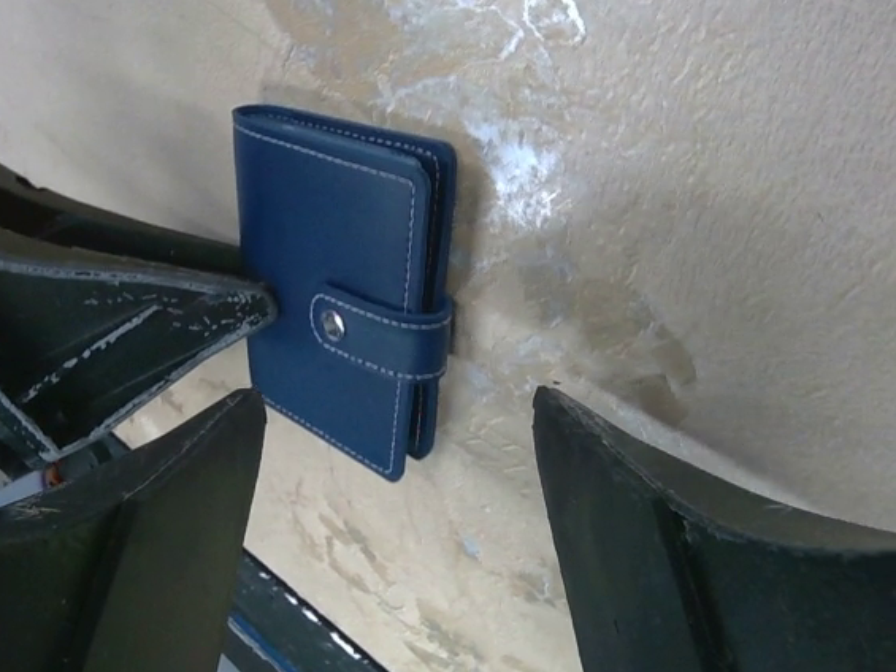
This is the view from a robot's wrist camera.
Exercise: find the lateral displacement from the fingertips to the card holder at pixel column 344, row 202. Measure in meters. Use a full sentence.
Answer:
To be in line with the card holder at pixel column 344, row 202, the fingertips should slide 0.014m left.
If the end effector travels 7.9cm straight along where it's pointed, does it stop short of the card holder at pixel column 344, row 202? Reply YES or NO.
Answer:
NO
